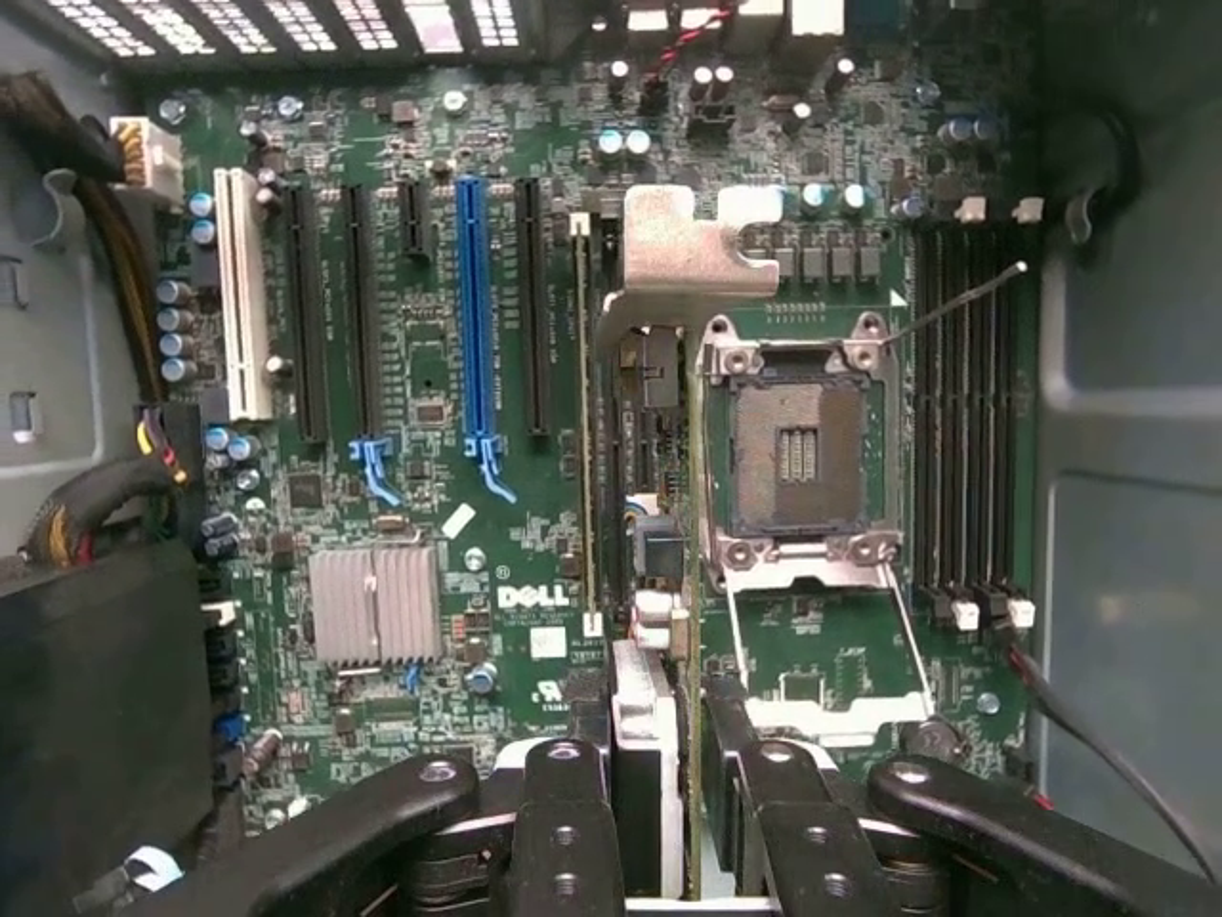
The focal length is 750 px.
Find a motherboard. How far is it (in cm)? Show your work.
Location: (468, 491)
Opposite edges: (209, 454), (1032, 388)
Size in the image = sqrt((1032 - 209)^2 + (454 - 388)^2) = 826 px
Real size ≈ 30.2 cm
Depth = focal length * real size / size in the image = 750 * 30.2 / 826 = 27.4 cm
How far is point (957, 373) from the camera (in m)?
0.274
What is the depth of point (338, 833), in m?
0.085
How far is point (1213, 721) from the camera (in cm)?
20.6
